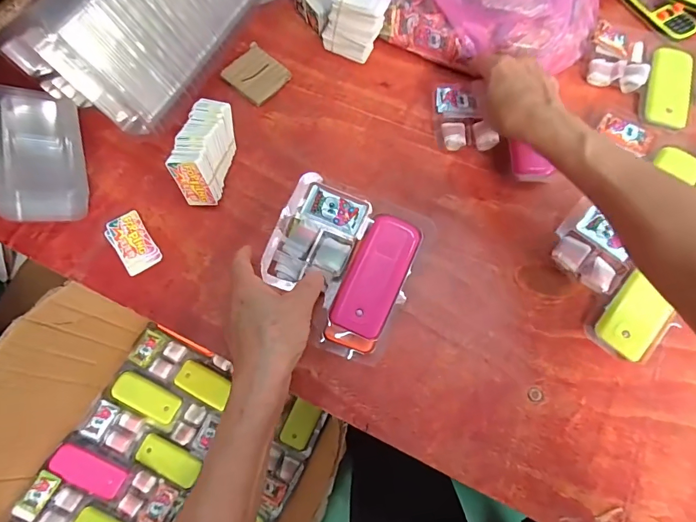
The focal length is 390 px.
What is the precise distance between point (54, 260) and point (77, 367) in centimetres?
30.0

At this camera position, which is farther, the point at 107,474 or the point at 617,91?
the point at 107,474

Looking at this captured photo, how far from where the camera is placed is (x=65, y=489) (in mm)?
581

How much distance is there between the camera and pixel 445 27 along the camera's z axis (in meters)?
0.429

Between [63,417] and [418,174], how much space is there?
65.7 cm

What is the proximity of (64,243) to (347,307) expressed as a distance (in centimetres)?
27.7

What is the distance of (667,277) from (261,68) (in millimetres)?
435

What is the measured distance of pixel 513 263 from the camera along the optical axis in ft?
1.236

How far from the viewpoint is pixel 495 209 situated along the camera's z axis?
0.394 m

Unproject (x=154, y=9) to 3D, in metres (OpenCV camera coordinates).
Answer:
(-0.180, -0.236, 0.369)

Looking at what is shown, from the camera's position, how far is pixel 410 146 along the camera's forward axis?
42.3 centimetres

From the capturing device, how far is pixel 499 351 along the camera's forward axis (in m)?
0.346

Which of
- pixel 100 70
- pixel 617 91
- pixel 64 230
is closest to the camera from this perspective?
pixel 100 70

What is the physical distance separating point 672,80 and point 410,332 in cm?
41.7

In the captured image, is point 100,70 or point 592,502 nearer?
point 592,502

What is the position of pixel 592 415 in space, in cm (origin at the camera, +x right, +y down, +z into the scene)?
(20.7, 13.1, 32.8)

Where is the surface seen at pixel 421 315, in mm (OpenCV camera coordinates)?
(68, 49, 356)

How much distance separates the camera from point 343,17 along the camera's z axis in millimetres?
423

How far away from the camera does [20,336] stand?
490mm

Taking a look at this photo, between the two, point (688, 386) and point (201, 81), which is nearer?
point (688, 386)

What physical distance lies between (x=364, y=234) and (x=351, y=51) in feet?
0.800

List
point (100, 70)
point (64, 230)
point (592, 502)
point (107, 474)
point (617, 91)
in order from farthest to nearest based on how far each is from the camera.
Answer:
point (107, 474) > point (617, 91) > point (64, 230) > point (100, 70) > point (592, 502)

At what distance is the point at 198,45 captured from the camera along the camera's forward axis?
1.335 ft
